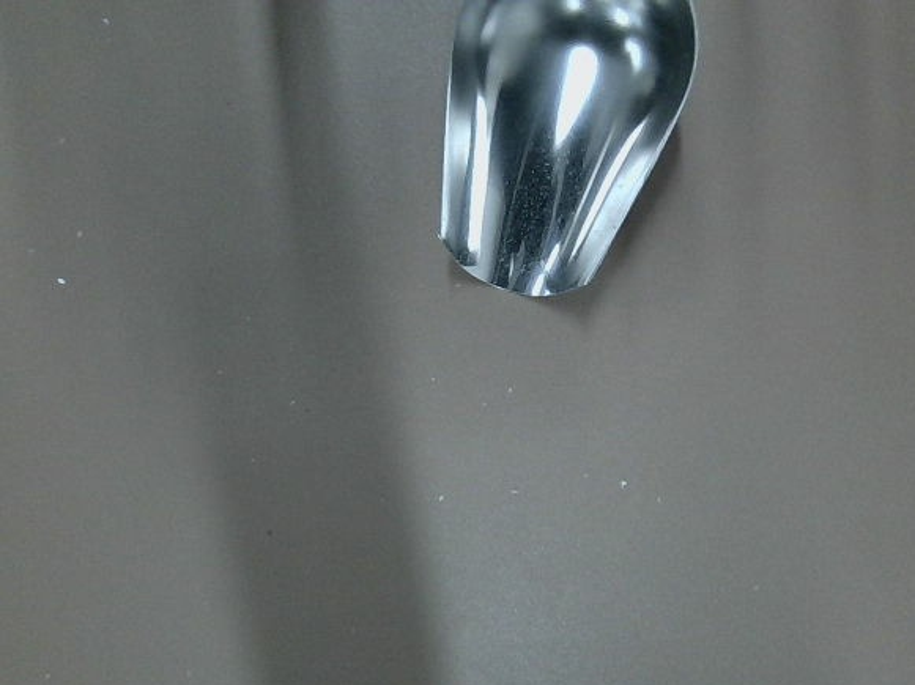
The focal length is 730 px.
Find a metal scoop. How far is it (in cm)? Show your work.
Location: (561, 144)
Edge pixels: (443, 144), (662, 150)
Size in the image = sqrt((662 - 443)^2 + (150 - 144)^2) = 219 px
Physical size: about 9.0 cm
Depth = focal length * physical size / size in the image = 730 * 9.0 / 219 = 30.0 cm
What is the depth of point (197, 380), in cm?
33.8
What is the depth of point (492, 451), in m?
0.34
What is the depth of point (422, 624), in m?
0.35
